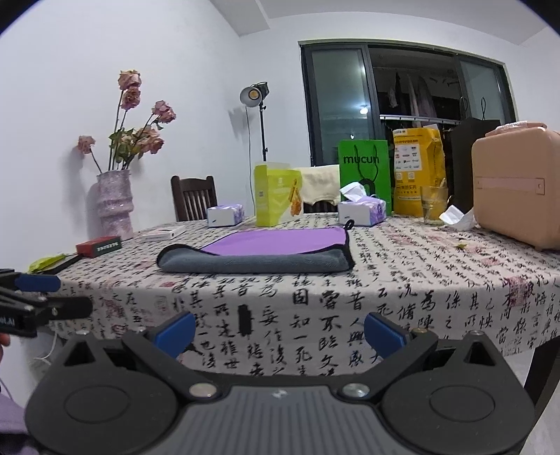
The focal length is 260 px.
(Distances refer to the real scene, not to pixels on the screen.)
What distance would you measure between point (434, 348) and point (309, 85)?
8.566ft

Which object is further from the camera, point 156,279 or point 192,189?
point 192,189

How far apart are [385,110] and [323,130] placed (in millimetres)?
1471

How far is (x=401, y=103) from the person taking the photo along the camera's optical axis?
9.395 feet

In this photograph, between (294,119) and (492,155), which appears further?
(294,119)

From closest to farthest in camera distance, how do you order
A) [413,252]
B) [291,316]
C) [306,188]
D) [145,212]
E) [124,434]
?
[124,434] < [291,316] < [413,252] < [145,212] < [306,188]

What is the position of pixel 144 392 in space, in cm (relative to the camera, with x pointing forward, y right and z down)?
(4.9, -3.3, 3.3)

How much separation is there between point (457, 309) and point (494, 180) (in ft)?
1.343

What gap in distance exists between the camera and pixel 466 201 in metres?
0.656

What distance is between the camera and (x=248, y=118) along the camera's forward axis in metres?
2.075

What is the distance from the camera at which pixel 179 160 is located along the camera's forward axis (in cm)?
129.0

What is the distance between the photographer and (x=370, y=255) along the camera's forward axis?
0.402m

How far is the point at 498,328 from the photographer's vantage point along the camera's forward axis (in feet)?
0.789

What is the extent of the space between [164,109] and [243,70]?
1.859 metres

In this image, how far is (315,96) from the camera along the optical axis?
2142mm

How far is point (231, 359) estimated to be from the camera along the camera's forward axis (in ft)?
1.037

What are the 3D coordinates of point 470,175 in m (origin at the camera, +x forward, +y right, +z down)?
(0.601, 0.563, -0.227)

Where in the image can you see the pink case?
[518, 189]
